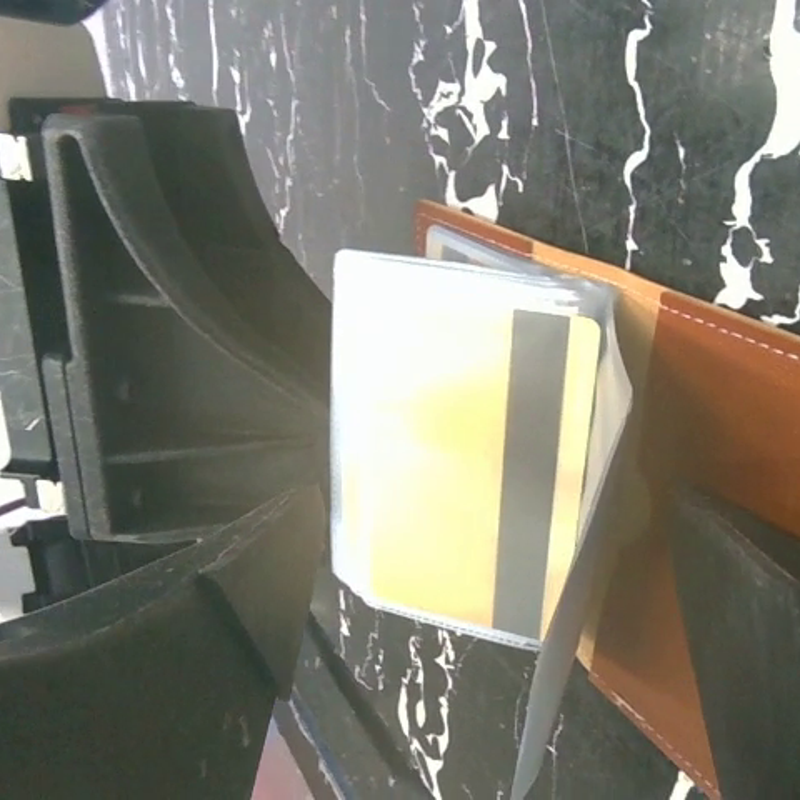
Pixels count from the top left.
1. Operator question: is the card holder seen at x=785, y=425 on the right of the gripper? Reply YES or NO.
YES.
